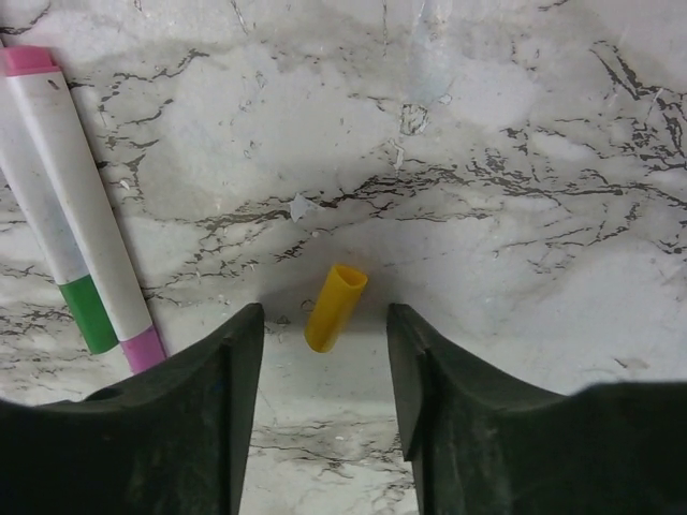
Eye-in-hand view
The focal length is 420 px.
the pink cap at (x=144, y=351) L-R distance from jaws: left 7 centimetres
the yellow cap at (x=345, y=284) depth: 14 centimetres
